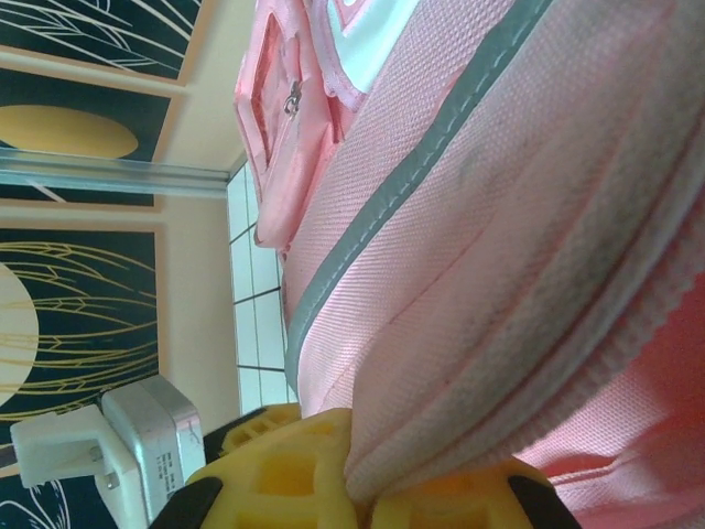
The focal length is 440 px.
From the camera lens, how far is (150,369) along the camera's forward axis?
2.287ft

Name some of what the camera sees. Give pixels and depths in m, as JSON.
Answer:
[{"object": "white box-shaped adapter", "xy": [105, 446], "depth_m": 0.148}]

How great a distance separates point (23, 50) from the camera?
42.7cm

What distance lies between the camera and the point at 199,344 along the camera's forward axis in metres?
0.735

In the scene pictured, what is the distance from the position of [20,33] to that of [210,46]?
0.561 feet

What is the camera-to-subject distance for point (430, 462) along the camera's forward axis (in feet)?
0.205

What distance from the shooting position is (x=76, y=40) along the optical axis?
41.9 centimetres

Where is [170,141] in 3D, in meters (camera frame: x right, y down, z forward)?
(-0.270, -0.189, 0.642)

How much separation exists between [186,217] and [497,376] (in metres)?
0.773

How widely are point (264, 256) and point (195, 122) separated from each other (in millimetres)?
208

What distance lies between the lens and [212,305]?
752 mm

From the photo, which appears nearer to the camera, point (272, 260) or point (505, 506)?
point (505, 506)

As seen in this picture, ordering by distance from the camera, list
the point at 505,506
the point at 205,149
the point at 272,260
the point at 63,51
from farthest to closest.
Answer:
the point at 205,149 → the point at 272,260 → the point at 63,51 → the point at 505,506

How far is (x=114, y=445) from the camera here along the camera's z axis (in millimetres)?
147

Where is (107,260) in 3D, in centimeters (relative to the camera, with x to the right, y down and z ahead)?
(-39.1, -1.4, 69.1)

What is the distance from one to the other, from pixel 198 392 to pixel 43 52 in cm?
51.6

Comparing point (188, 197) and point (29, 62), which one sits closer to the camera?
point (29, 62)

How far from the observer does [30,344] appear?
2.062 feet
